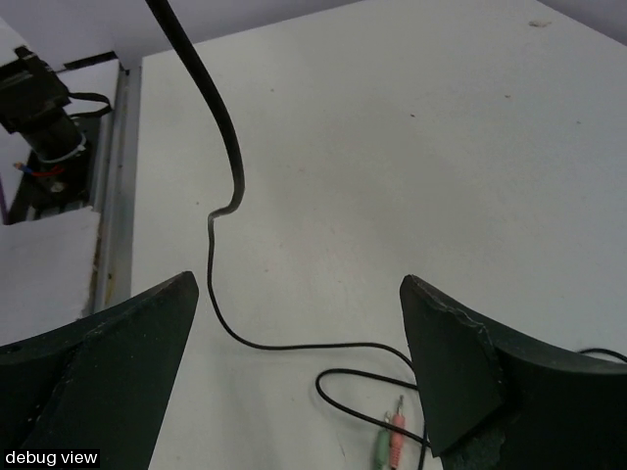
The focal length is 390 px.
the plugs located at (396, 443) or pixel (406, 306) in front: pixel (406, 306)
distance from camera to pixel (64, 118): 496 mm
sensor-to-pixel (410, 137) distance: 471 mm
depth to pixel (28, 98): 443 mm
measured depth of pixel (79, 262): 409 mm
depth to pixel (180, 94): 618 mm
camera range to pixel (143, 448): 105 mm
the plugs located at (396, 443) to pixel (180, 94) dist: 586 mm
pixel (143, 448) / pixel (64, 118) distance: 528 mm
